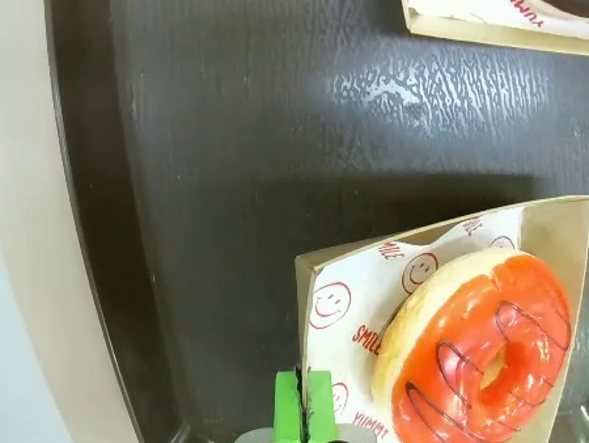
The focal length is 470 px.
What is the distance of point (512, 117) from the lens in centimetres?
18.8

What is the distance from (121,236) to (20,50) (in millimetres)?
104

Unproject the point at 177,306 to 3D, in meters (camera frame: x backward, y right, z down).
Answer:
(-0.224, -0.057, 0.041)

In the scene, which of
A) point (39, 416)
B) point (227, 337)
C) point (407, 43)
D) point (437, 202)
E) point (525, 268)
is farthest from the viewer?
point (39, 416)

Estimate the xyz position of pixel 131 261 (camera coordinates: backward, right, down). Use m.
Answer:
(-0.211, -0.076, 0.018)

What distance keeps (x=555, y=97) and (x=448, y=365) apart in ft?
0.414

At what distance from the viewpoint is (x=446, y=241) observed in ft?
0.529

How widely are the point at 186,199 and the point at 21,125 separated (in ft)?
0.305

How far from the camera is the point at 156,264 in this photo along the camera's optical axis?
21.7 cm

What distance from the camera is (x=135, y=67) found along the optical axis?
0.619 feet

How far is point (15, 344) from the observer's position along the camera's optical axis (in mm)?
243

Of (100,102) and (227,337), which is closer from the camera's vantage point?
(100,102)

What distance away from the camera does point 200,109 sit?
0.636 ft

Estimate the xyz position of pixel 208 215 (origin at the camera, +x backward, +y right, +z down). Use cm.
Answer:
(-20.9, -3.8, -0.3)

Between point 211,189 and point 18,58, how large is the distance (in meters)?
0.116

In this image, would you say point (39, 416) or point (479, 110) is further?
point (39, 416)

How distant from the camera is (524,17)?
167 millimetres

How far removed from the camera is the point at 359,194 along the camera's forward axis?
0.665 feet

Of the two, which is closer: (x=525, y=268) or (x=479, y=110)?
(x=525, y=268)

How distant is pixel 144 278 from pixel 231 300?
43mm

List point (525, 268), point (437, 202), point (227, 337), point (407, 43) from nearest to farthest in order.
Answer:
1. point (525, 268)
2. point (407, 43)
3. point (437, 202)
4. point (227, 337)

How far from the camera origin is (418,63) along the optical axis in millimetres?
184

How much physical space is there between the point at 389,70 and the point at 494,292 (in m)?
0.097
